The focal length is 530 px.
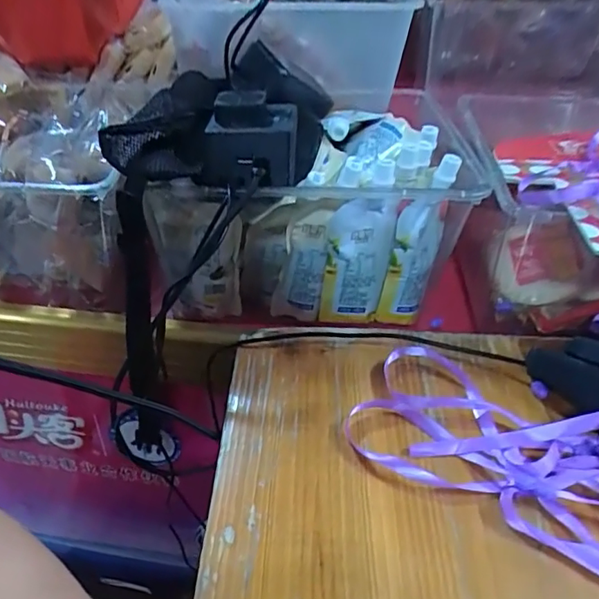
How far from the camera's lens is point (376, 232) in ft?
1.632

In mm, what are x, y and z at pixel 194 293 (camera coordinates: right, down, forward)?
(-104, -1, 507)

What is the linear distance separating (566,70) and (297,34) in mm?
550

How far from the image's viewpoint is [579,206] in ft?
1.422

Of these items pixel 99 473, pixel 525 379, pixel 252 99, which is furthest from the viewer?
pixel 99 473

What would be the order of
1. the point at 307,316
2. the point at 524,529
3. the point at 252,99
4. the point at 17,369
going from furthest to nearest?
the point at 307,316 → the point at 252,99 → the point at 524,529 → the point at 17,369

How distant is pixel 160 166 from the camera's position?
451mm

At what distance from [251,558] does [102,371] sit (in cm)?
30.4

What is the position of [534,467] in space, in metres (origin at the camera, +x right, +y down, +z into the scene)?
(0.142, 0.107, 0.332)

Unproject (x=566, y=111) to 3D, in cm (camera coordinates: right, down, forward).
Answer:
(33.3, -22.7, 78.3)

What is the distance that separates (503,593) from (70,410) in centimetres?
48.6

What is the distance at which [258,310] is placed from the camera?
586 mm

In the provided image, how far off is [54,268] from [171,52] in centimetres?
33.6

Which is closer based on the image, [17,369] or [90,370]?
[17,369]

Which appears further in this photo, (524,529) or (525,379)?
(525,379)

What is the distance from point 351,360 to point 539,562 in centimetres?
19.1

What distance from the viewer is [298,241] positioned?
1.604ft

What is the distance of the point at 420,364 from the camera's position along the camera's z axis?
42.0 cm

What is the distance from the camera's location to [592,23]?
0.938 m

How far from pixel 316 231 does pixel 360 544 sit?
0.279 meters

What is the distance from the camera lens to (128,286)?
506 mm

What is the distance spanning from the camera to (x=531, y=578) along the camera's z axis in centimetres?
27.8

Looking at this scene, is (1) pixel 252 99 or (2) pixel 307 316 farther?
(2) pixel 307 316
